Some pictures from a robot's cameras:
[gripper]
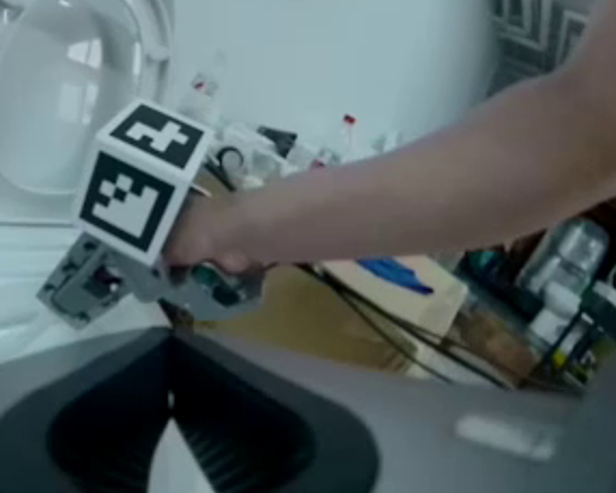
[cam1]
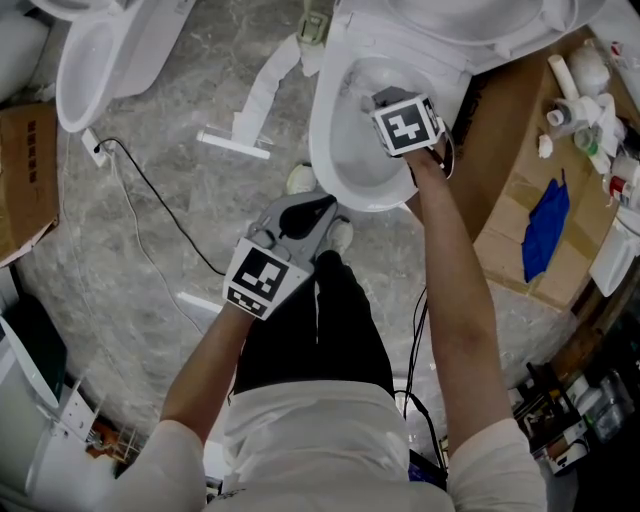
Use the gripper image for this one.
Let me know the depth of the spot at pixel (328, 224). 0.215 m
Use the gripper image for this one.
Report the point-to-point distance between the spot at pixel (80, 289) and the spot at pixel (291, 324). 0.282 m
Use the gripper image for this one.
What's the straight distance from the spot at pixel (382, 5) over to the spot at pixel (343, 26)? 0.319 m
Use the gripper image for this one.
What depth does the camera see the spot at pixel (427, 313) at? 0.527 m
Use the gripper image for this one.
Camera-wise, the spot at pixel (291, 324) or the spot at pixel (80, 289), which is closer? the spot at pixel (80, 289)
